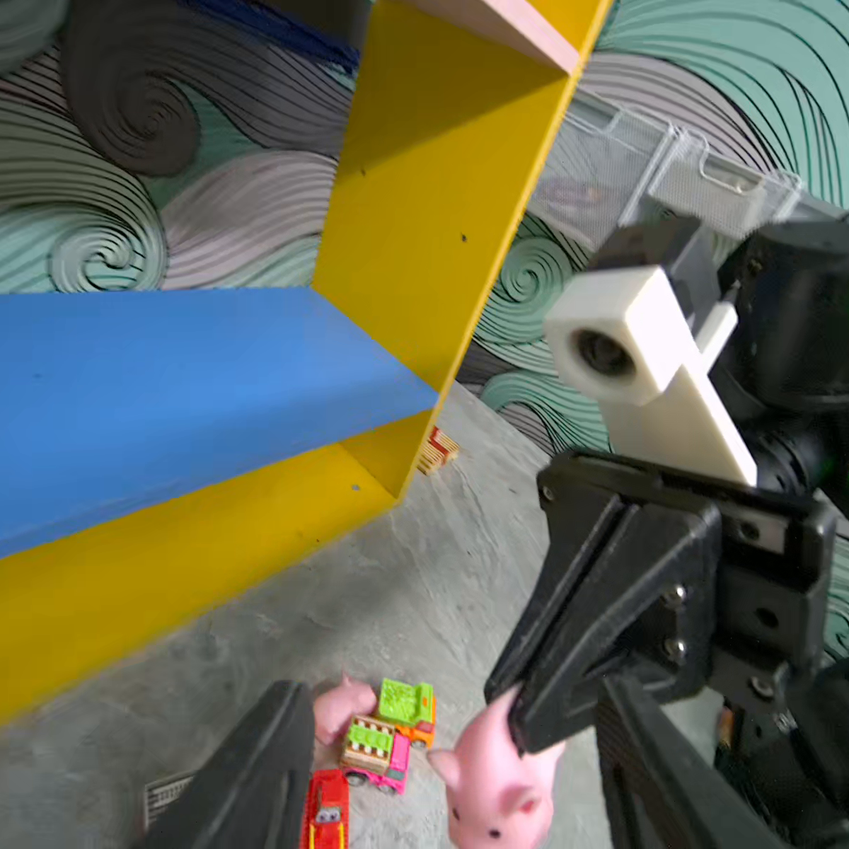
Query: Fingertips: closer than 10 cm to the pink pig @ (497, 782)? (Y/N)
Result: Y
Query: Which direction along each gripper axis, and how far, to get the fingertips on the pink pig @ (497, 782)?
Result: 1.3 cm to the right, then 5.9 cm down, then 1.8 cm forward
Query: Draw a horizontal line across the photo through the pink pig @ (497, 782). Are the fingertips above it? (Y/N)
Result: Y
